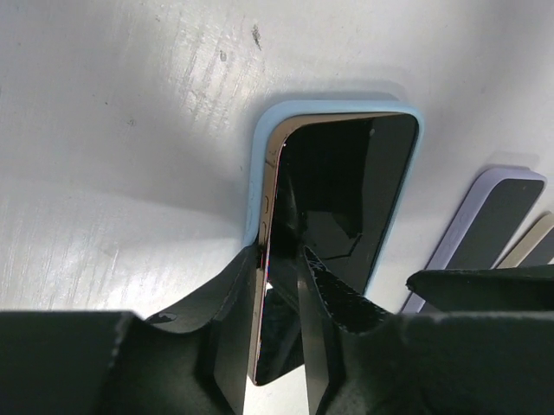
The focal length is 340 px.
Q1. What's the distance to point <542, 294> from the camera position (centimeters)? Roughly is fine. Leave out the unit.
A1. 15

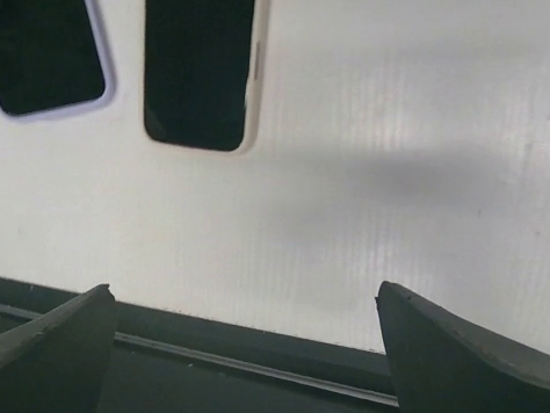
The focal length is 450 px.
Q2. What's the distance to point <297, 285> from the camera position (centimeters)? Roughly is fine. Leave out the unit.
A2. 27

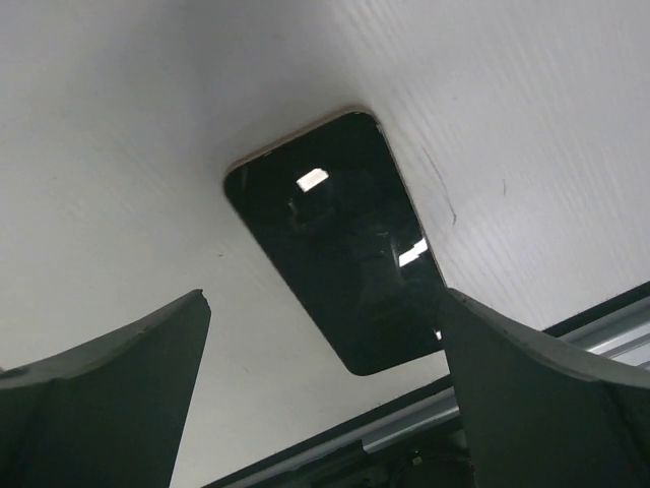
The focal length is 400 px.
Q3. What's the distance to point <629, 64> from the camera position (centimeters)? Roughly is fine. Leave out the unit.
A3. 17

